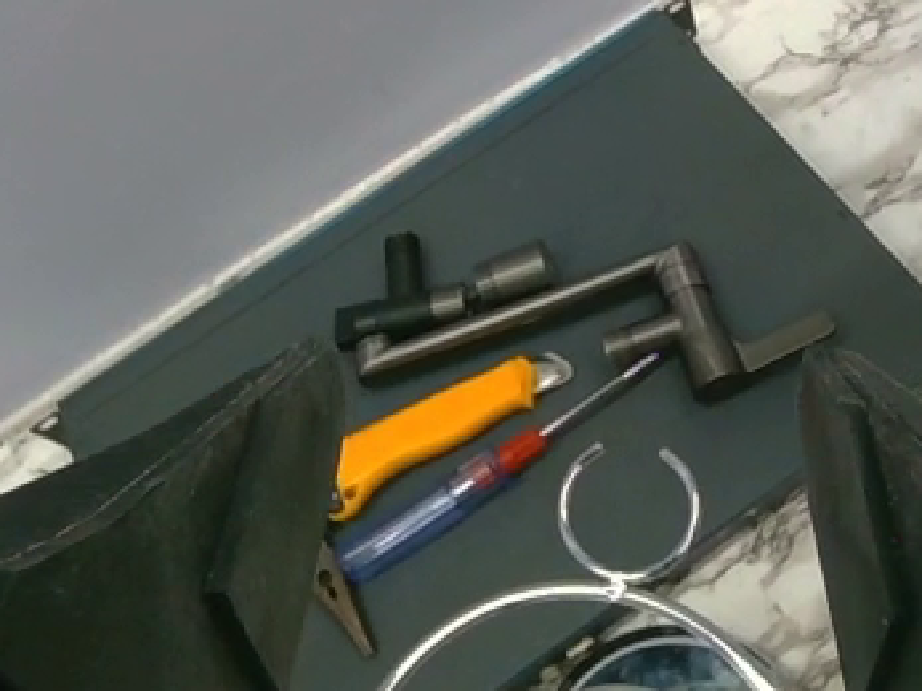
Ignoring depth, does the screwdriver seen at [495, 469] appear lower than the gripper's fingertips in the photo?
yes

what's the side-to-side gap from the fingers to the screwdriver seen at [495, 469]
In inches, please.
left by 2.1 in

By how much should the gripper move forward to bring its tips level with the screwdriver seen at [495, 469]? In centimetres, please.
16.8 cm

